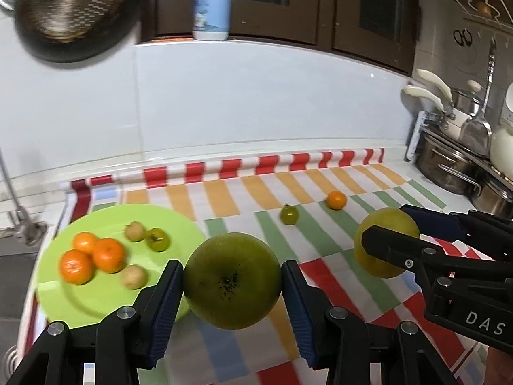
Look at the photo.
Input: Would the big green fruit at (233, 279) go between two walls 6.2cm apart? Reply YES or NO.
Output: YES
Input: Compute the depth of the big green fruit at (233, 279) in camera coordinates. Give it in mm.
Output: 106
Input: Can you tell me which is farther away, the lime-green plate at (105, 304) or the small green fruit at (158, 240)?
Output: small green fruit
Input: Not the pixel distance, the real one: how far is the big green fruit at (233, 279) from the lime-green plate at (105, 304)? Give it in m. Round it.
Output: 0.20
